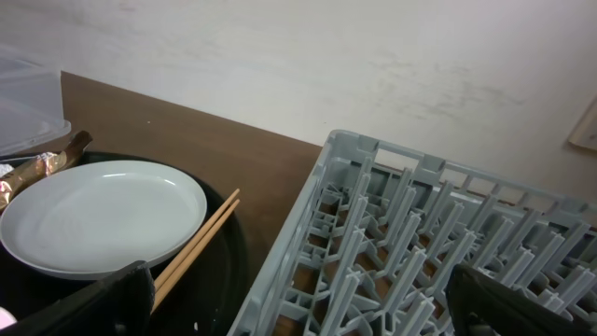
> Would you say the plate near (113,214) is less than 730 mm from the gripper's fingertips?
Yes.
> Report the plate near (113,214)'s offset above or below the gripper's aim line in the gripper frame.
117 mm down.
